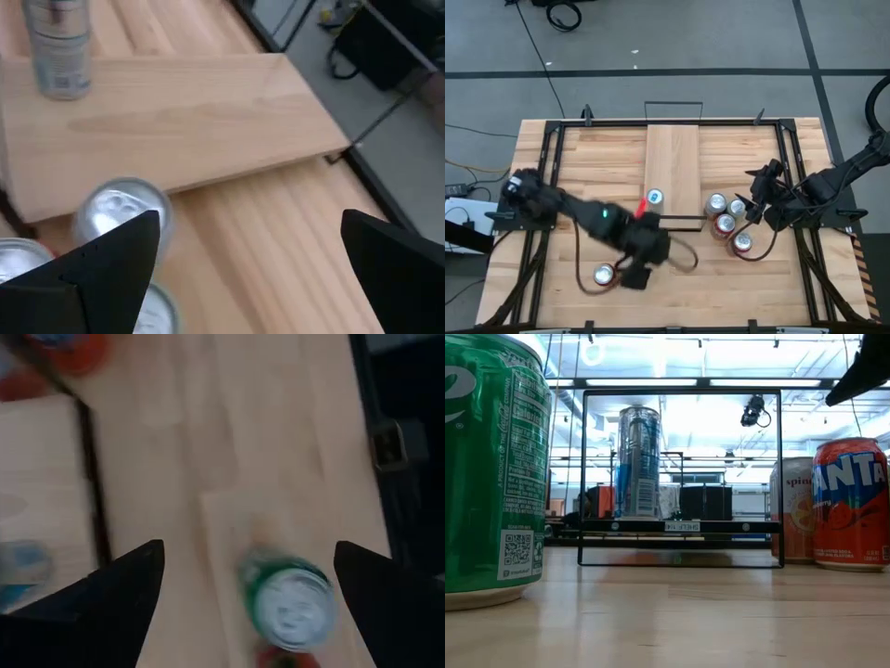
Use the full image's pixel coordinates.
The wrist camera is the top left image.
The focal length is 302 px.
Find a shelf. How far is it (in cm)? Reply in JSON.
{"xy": [182, 117], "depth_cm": 35.8}
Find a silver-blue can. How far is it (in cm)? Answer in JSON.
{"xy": [56, 45], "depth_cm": 26.1}
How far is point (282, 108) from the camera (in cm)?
42.5
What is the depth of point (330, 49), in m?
2.392
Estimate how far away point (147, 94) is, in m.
0.359
